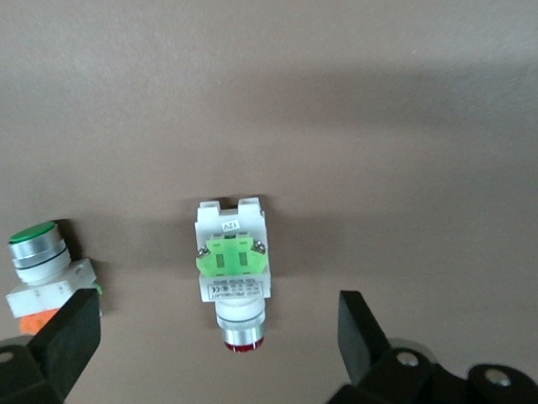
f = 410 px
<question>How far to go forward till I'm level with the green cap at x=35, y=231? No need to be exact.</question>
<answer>6 cm</answer>
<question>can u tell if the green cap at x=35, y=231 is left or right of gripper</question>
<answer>left</answer>
